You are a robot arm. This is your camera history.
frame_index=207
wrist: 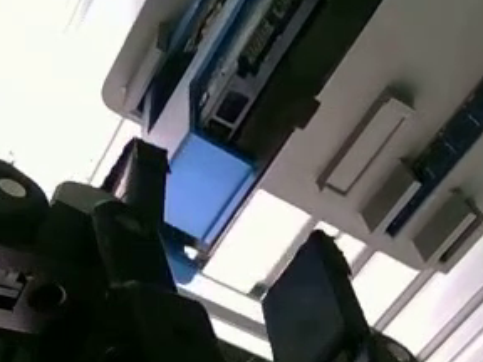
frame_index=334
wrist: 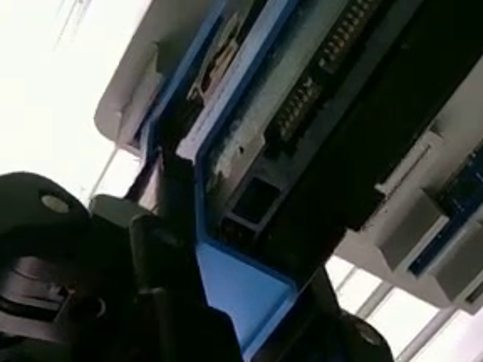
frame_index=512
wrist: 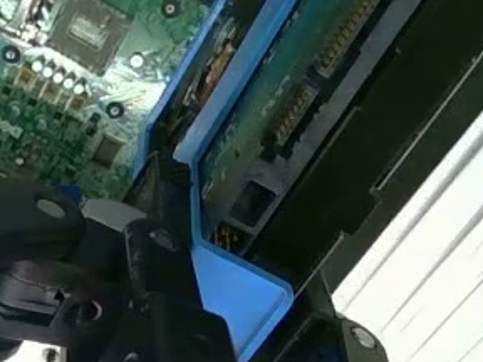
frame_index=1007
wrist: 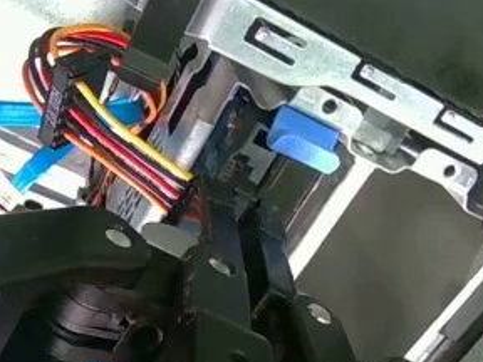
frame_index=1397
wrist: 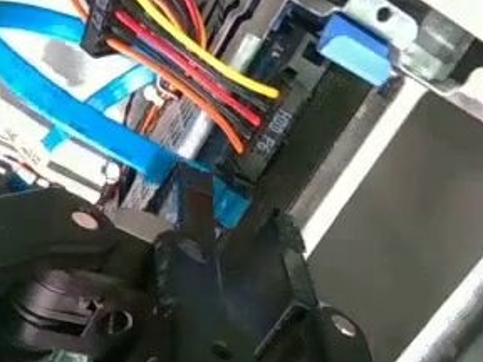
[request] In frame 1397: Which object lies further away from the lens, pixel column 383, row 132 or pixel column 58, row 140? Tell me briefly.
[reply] I think pixel column 58, row 140.
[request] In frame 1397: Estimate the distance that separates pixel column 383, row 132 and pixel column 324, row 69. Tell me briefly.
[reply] 0.022 m
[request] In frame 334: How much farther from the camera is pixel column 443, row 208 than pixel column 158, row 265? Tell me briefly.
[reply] Depth difference is 0.198 m.
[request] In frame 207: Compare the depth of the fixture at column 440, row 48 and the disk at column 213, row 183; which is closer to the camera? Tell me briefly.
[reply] The disk is nearer.
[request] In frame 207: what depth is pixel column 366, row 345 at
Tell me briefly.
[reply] 0.123 m.
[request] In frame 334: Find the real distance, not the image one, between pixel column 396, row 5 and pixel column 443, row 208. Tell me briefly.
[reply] Best guess: 0.205 m.
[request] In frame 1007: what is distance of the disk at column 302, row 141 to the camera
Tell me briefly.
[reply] Depth: 0.155 m.
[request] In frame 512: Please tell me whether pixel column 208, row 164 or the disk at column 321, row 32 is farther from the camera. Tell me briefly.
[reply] Pixel column 208, row 164 is deeper.
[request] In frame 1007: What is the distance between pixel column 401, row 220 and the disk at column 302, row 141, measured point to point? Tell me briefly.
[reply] Roughly 0.102 m.
